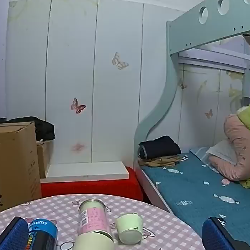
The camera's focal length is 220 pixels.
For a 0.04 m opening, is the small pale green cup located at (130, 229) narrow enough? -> no
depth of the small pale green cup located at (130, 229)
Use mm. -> 439 mm
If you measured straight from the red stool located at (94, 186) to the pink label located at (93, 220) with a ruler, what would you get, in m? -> 1.145 m
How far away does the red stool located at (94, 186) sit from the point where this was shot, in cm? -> 157.6 cm
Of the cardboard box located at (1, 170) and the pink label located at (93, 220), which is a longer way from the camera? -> the cardboard box
